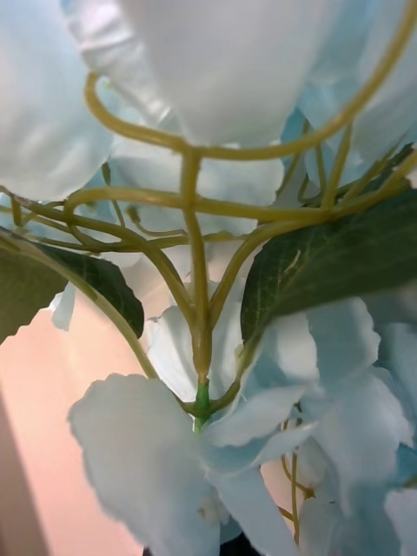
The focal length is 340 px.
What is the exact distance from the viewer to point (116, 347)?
0.513 ft

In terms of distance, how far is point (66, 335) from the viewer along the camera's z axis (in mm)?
164

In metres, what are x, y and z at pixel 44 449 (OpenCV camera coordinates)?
(-0.081, 0.086, 0.170)

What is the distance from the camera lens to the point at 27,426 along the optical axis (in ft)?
0.564

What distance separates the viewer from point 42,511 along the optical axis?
17.2 cm

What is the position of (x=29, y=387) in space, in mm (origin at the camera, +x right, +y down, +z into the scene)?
(-90, 55, 171)

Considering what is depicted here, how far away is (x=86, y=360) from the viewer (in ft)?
0.530

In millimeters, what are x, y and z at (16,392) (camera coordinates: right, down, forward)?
(-97, 58, 173)

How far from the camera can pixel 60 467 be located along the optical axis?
16.8 cm

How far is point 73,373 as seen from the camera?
164 mm

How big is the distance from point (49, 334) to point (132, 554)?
112mm

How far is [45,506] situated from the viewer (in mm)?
171

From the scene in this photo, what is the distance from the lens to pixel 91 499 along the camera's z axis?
164 mm
